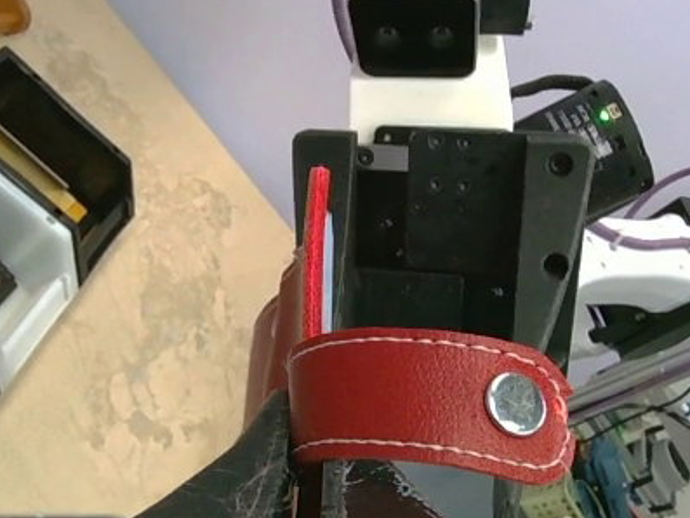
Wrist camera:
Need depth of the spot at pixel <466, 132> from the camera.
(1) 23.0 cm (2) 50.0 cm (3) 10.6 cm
1
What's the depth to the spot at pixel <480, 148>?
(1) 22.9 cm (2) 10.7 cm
1
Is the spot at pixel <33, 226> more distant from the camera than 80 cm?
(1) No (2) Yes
1
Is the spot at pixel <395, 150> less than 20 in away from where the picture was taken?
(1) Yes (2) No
1
